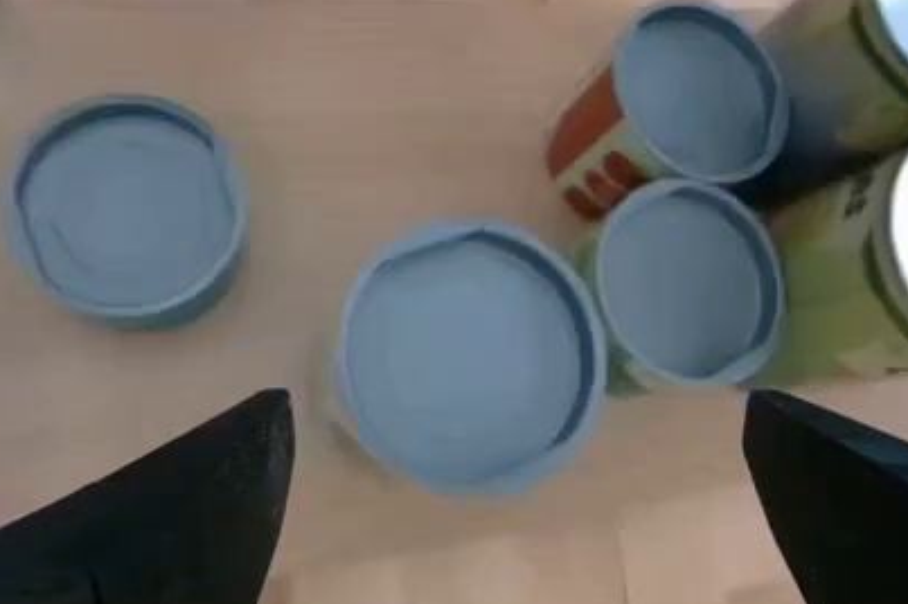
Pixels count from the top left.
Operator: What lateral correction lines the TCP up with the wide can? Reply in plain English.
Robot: Compared with the fingertips, the wide can sits off to the side by 0.009 metres to the left.
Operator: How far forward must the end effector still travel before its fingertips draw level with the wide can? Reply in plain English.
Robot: Depth-wise, along the approach, the wide can lies in front of the fingers by 0.058 metres.
